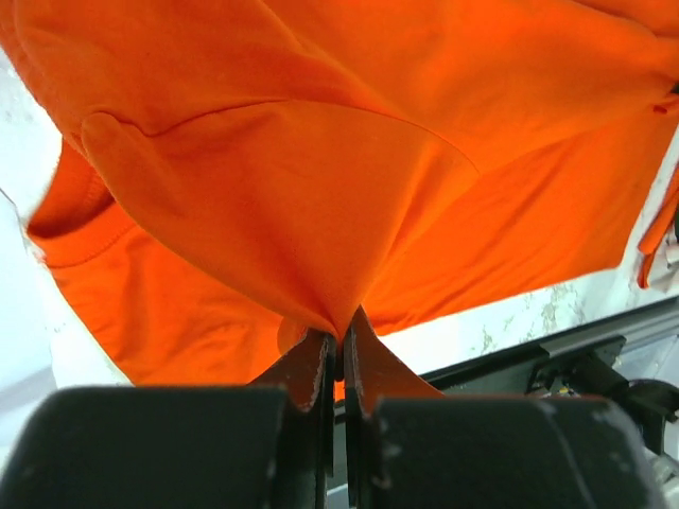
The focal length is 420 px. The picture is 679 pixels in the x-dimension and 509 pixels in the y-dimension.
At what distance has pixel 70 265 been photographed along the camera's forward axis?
0.821ft

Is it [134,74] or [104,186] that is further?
[104,186]

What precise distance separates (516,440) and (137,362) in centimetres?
32.3

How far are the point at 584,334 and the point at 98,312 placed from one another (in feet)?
2.012

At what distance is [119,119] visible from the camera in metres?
0.202

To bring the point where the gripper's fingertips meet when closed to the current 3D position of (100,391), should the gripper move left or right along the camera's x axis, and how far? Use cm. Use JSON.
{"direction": "left", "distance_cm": 1.8}

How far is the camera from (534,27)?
0.300m

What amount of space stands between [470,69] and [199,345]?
0.934ft

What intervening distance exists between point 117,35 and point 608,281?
1.991 ft

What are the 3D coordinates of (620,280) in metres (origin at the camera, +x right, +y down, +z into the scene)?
(0.382, 0.034, 0.573)

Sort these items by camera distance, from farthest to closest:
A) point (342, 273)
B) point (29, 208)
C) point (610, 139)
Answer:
point (610, 139)
point (29, 208)
point (342, 273)

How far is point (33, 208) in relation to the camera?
233 mm

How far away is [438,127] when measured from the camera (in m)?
0.286

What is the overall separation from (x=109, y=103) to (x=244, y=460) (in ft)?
0.720

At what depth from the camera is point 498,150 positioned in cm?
32.9

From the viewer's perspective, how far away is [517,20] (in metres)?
0.291

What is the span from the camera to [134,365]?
30.2cm

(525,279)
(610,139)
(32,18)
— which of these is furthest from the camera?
(525,279)

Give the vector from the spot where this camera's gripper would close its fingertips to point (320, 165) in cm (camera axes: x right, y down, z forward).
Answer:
(-1.1, -6.5, 6.5)

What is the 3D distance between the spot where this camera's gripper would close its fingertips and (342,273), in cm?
1.5

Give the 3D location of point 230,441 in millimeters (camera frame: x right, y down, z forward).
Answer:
(-9, 14, 31)

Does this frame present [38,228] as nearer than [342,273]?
No

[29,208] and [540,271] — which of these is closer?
[29,208]

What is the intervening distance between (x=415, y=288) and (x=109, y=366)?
0.262 meters

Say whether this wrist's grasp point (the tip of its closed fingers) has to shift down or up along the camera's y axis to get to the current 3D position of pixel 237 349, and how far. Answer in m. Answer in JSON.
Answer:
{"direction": "down", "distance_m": 0.058}

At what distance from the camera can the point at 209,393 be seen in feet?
0.110

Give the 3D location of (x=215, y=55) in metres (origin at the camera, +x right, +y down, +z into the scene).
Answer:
(-0.067, -0.104, 0.213)
